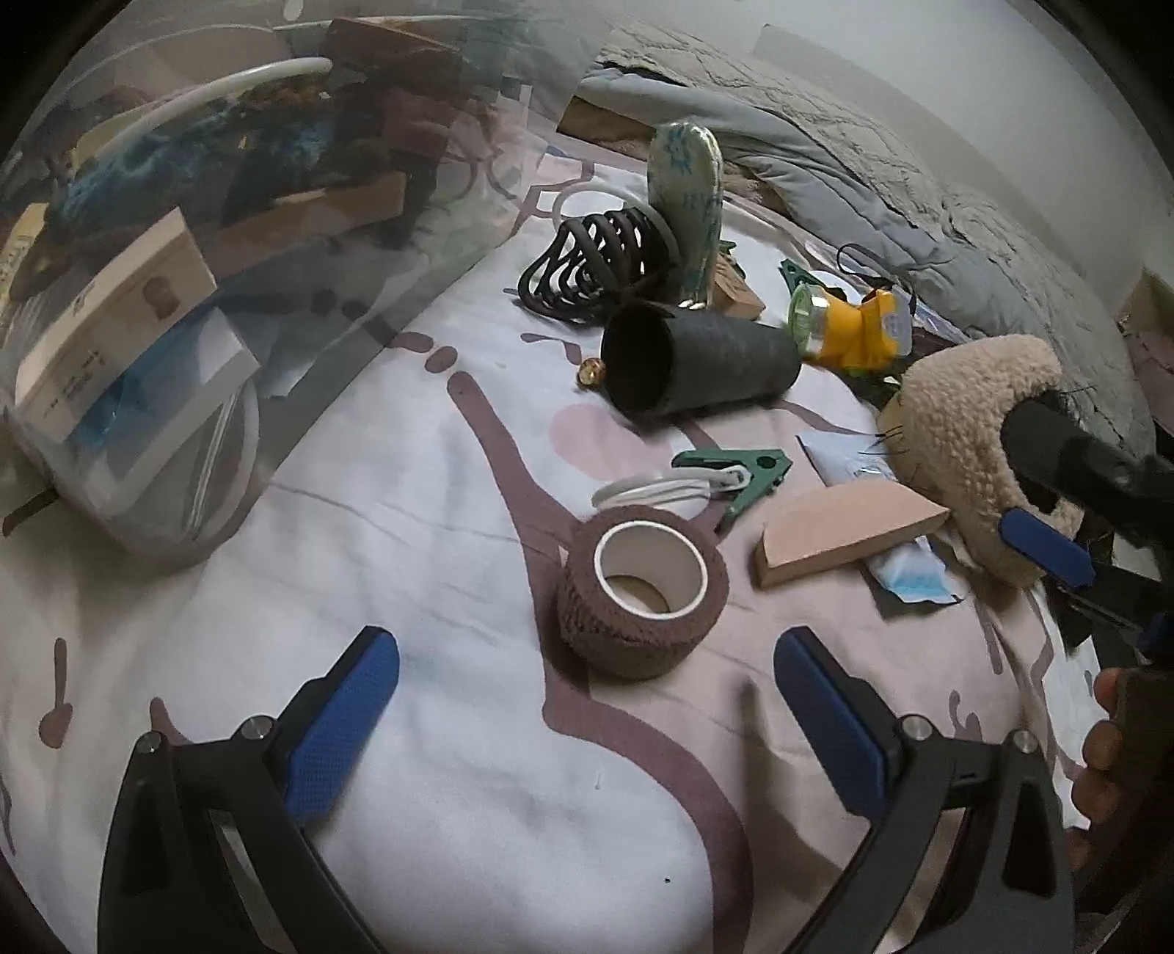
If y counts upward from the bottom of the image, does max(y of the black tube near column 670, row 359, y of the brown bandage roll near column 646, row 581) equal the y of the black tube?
yes

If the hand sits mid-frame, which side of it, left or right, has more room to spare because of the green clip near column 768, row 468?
left

